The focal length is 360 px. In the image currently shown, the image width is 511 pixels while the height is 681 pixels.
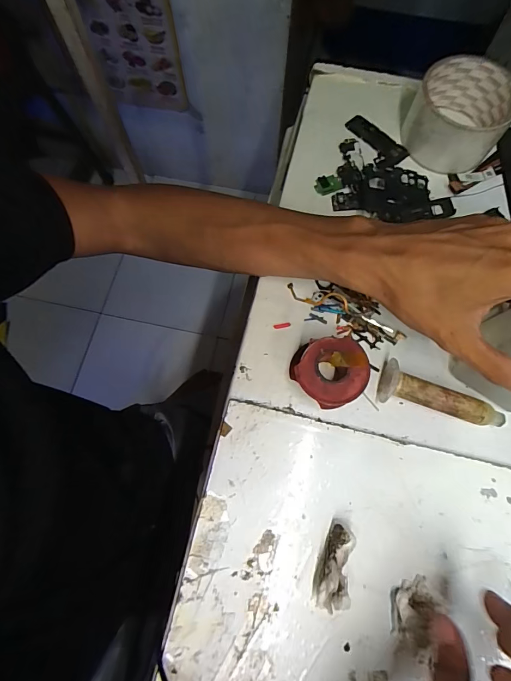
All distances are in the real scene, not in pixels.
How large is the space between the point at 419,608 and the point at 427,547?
0.035 meters

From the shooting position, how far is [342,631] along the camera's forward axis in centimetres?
22.5

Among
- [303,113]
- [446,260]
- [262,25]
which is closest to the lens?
[446,260]

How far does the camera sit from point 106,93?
733 mm

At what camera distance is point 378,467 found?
0.255 m

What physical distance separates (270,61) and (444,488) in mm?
1139

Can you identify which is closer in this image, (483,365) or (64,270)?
(483,365)

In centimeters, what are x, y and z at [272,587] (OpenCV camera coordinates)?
(1.1, 15.6, 23.0)

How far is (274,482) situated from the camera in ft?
0.819

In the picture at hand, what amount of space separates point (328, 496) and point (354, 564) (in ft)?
0.139

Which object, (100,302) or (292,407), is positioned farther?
(100,302)

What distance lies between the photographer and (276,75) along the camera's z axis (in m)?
1.034

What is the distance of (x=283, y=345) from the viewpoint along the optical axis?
0.286 meters

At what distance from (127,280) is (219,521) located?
1.146 metres

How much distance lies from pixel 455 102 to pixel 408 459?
33.8 cm

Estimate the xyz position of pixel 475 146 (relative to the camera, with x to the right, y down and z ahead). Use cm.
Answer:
(18.8, -16.6, 31.1)

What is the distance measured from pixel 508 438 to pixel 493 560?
8.3 cm

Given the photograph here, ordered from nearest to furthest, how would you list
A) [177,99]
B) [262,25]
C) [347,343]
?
[347,343]
[262,25]
[177,99]

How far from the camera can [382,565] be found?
0.236 m

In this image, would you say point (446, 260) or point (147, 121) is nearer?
point (446, 260)

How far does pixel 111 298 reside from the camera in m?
1.269

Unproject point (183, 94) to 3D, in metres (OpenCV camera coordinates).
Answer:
(-0.230, -0.783, 1.157)

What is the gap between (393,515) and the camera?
0.806 ft
